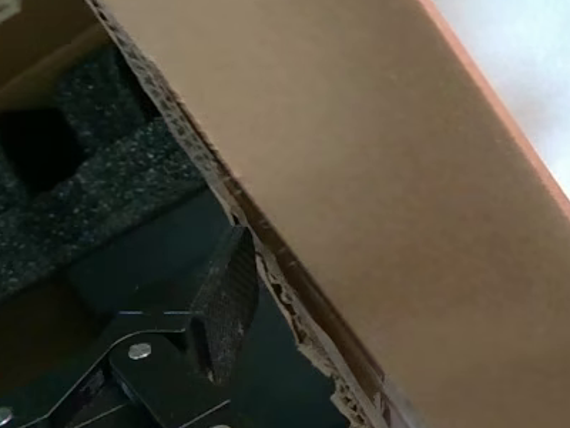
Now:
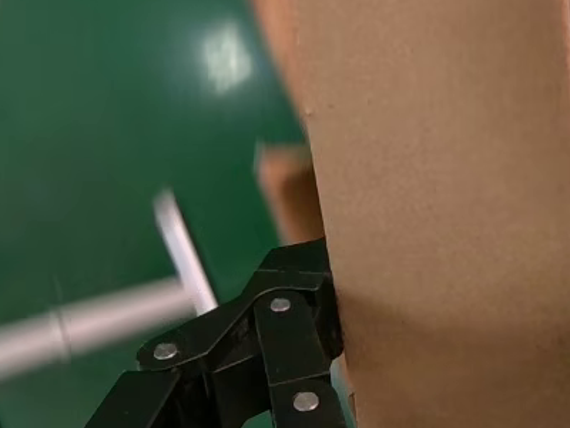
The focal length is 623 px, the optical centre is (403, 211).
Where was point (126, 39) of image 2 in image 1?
out of view
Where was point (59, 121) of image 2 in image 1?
out of view
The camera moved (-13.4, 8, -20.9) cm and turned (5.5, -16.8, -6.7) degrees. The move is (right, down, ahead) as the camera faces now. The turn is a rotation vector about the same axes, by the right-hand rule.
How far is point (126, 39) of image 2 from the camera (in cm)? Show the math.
Match in image 1: out of view, so can't triangulate
Estimated depth ≈ 91.1 cm
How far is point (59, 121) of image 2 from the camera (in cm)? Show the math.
Match in image 1: out of view, so can't triangulate
Estimated depth ≈ 95.5 cm
